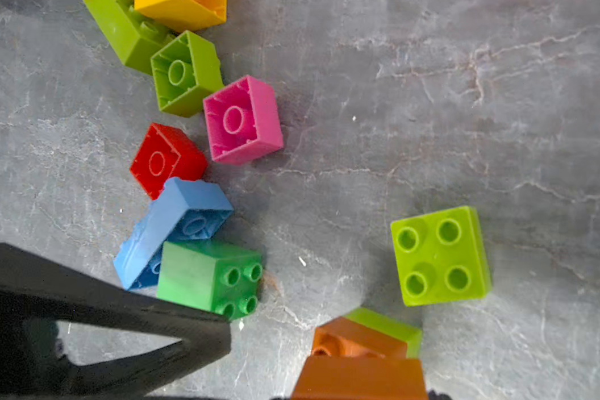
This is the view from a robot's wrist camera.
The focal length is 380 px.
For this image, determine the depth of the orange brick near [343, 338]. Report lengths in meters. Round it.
Roughly 0.14 meters.

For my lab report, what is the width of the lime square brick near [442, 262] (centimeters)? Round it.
About 3 centimeters, judging by the image.

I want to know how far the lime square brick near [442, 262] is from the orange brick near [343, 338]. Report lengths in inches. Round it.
That's roughly 2 inches.

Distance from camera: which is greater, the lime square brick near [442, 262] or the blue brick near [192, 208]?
The blue brick, it's more distant.

